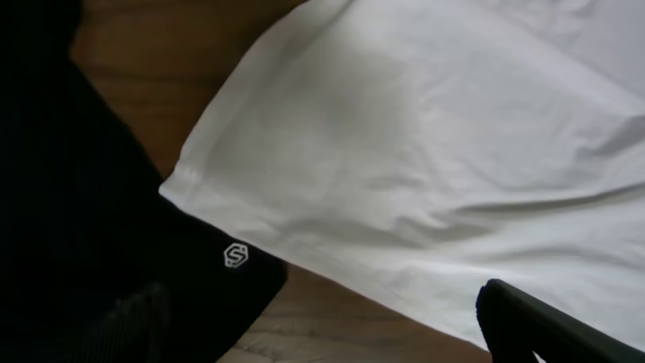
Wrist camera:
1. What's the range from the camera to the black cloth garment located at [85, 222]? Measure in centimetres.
I'd say 22.2 centimetres.
